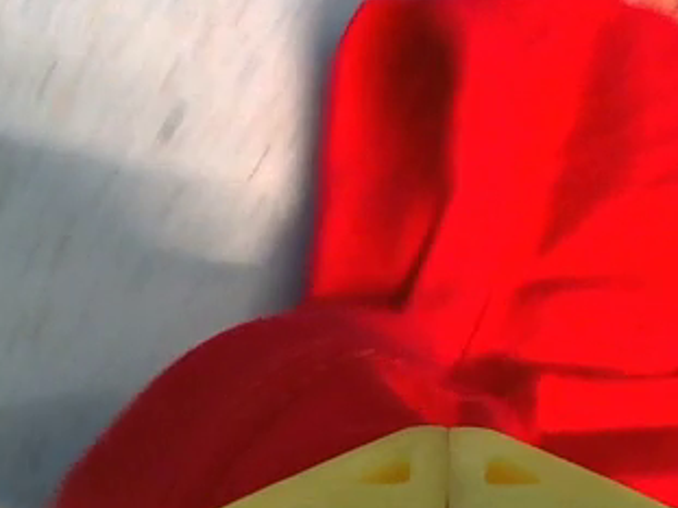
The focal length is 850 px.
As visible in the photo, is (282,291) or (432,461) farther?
(282,291)

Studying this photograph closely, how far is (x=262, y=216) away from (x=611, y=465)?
0.105m

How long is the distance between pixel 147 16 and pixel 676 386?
16.6 cm

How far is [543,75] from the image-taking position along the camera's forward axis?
22.7 centimetres

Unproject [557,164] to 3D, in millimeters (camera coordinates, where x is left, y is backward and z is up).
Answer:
(-59, -225, 24)

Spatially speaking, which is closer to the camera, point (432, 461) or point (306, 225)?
point (432, 461)

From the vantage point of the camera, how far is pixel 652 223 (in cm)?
22.2

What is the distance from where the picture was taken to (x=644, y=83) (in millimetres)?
230

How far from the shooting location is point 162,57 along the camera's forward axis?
205mm

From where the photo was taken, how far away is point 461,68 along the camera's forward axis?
0.213 meters

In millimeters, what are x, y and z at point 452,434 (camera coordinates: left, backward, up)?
(-12, -89, -18)

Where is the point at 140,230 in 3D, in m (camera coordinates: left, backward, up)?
(0.043, -0.192, 0.006)

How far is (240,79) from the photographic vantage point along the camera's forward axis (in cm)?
21.7

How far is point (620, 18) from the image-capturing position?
0.239 meters

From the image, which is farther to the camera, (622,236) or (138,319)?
(622,236)

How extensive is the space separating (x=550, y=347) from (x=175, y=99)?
11.1 centimetres

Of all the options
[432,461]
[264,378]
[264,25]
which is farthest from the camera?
[264,25]

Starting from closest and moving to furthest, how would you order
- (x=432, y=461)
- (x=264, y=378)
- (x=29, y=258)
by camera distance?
(x=432, y=461)
(x=264, y=378)
(x=29, y=258)

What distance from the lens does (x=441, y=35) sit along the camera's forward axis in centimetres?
22.1

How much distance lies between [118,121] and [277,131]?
4.2 cm

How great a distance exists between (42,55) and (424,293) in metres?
0.100

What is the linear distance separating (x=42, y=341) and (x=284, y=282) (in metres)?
0.057

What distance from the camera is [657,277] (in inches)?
8.88
